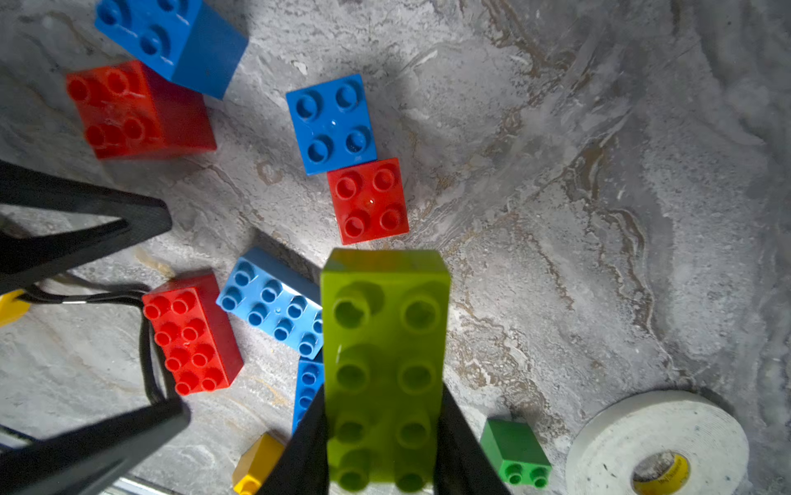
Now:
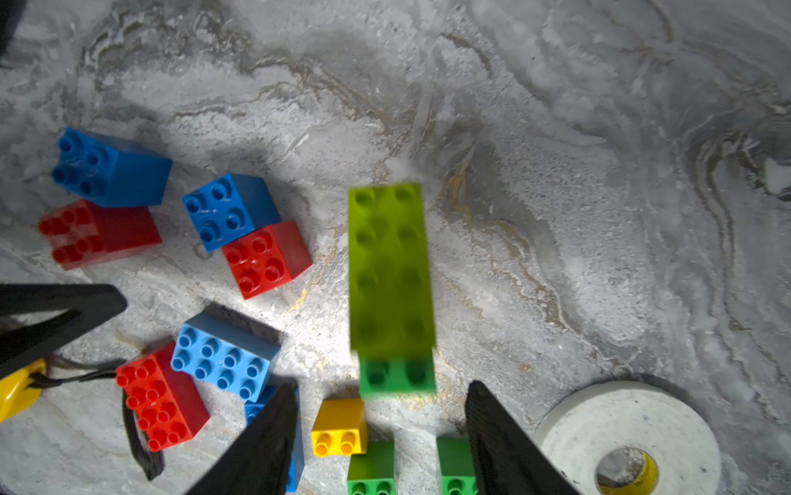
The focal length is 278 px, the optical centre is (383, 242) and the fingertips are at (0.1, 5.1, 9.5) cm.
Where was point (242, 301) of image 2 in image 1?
[309, 243]
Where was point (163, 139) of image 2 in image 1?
[239, 8]
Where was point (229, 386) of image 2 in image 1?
[287, 338]
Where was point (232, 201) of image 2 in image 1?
[357, 114]
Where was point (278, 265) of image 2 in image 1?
[399, 210]
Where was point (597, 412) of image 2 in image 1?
[656, 417]
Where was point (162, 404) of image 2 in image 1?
[197, 345]
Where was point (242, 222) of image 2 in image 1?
[366, 146]
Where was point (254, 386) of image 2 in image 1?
[315, 342]
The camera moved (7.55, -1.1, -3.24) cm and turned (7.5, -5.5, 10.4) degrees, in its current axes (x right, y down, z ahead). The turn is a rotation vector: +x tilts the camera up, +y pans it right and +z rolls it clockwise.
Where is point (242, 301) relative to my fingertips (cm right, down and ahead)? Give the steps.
Same point in image 1: (309, 243)
Lens distortion: small
With the camera's turn undone = (309, 243) rotated by (-7.5, 5.5, -10.4) degrees = (341, 290)
Shift in x = 341 - 242 = 99 px
Pixels from centre = 341 - 383 = -42 px
Depth = (focal length · move right - pixels from centre · move ahead) / shift = (278 · 7.55 - (-42) · (-3.24)) / 99 = (2098.9 - 136.08) / 99 = 1962.82 / 99 = 19.8 cm
Right of the camera ≈ -10.1 cm
Down from the camera ≈ 3.9 cm
Offset = (right, down, depth) - fingertips = (-10.1, 3.9, 19.8) - (0.1, 5.1, 9.5) = (-10.2, -1.2, 10.3) cm
Would the fingertips close on that exact spot? no
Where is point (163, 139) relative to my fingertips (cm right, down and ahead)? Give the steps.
Same point in image 1: (239, 8)
Lens distortion: small
With the camera's turn undone = (239, 8) rotated by (-7.5, 5.5, -10.4) degrees = (251, 96)
Shift in x = 251 - 163 = 88 px
Pixels from centre = 251 - 383 = -132 px
Depth = (focal length · move right - pixels from centre · move ahead) / shift = (278 · 7.55 - (-132) · (-3.24)) / 88 = (2098.9 - 427.68) / 88 = 1671.22 / 88 = 19.0 cm
Right of the camera ≈ -15.1 cm
Down from the camera ≈ -6.6 cm
Offset = (right, down, depth) - fingertips = (-15.1, -6.6, 19.0) - (0.1, 5.1, 9.5) = (-15.2, -11.7, 9.5) cm
Would the fingertips close on that exact spot? no
